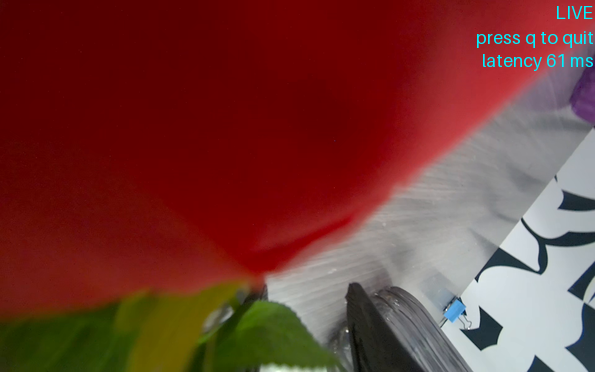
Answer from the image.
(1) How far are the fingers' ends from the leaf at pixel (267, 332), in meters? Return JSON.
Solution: {"estimate_m": 0.024}
